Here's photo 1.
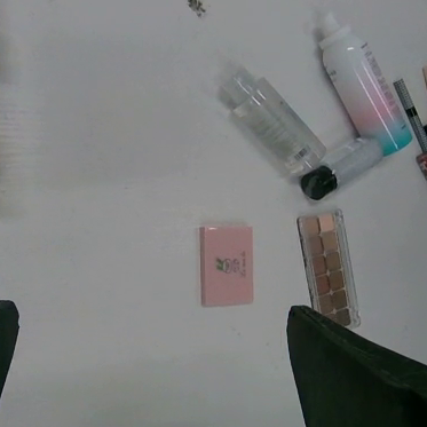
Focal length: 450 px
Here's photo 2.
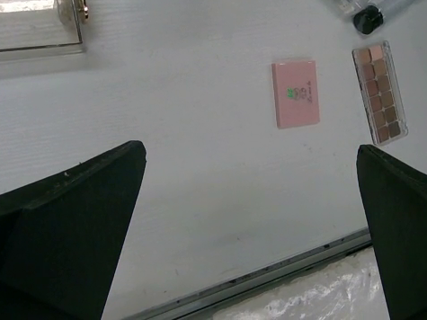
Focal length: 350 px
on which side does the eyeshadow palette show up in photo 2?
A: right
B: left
A
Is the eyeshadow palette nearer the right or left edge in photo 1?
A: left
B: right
B
